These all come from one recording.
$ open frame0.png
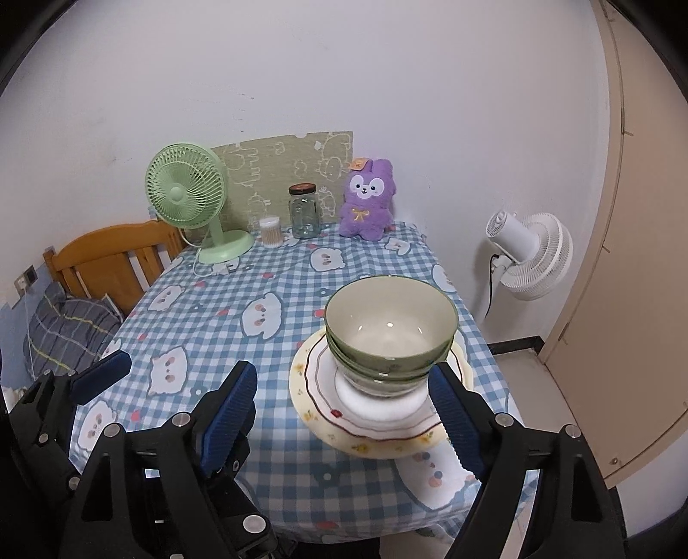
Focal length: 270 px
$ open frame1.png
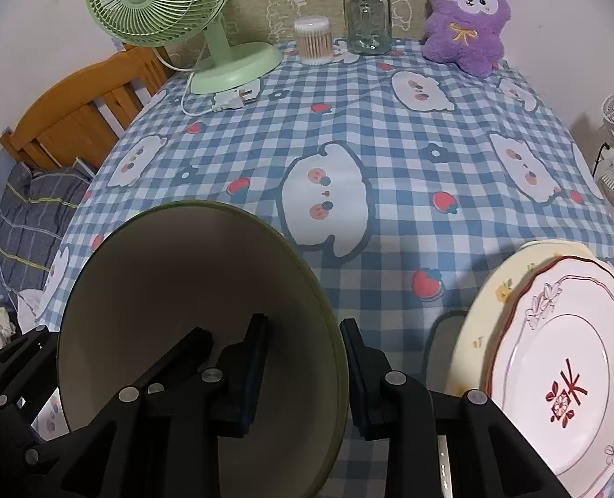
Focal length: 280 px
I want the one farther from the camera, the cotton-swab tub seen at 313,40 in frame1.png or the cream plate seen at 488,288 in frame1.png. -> The cotton-swab tub is the farther one.
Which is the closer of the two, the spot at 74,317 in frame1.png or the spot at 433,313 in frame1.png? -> That's the spot at 74,317 in frame1.png.
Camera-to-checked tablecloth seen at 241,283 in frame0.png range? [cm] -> About 53.9 cm.
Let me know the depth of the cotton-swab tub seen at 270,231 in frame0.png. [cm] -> Roughly 64.0 cm.
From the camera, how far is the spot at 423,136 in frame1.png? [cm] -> Around 25.4 cm.
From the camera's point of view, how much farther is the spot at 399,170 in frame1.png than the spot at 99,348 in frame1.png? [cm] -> 13.2 cm more distance.
